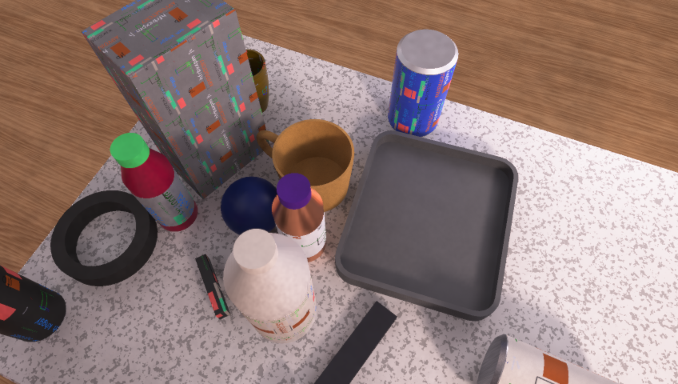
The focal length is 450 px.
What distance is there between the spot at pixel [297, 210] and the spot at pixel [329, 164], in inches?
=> 6.2 in.
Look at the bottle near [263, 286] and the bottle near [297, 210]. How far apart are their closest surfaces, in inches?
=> 0.7 in.
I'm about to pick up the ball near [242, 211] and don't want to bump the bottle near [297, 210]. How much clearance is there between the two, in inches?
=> 0.2 in.
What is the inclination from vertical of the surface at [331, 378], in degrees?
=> 90°.
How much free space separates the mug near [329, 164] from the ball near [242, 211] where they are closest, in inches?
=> 0.3 in.
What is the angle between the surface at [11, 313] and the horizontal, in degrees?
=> 90°.
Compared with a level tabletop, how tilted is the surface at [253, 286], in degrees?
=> 58°.
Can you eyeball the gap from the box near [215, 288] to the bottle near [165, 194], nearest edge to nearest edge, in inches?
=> 1.9 in.
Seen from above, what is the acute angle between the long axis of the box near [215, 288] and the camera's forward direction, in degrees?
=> 25°.
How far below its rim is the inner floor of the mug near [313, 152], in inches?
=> 2.6 in.
